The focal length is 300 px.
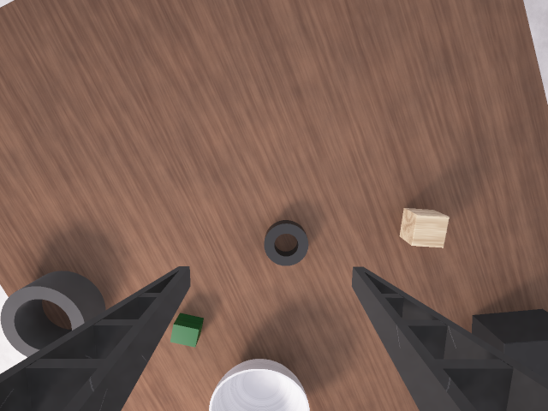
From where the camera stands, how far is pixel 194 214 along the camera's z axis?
0.41 metres

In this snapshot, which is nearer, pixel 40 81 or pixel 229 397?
pixel 40 81

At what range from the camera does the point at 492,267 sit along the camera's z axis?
1.392 feet

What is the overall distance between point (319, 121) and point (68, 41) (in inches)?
12.86

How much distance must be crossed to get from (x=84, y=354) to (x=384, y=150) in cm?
38.8

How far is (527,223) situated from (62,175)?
63.2 cm

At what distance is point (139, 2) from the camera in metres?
0.36

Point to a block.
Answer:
(424, 227)

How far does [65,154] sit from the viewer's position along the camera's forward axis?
401mm

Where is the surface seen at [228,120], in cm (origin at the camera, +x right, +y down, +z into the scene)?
(-5.9, -11.0, 38.9)

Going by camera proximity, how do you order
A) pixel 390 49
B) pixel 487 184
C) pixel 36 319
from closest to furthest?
1. pixel 390 49
2. pixel 487 184
3. pixel 36 319

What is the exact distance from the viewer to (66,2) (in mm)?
364

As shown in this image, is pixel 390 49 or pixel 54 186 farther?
pixel 54 186

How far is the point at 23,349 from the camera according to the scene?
407mm

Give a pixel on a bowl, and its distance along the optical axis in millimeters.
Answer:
(259,389), 465 millimeters

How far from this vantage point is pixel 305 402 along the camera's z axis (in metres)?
0.42

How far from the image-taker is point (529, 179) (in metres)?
0.40

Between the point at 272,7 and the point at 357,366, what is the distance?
19.96 inches

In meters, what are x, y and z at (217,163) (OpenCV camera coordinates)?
(-0.075, -0.055, 0.401)
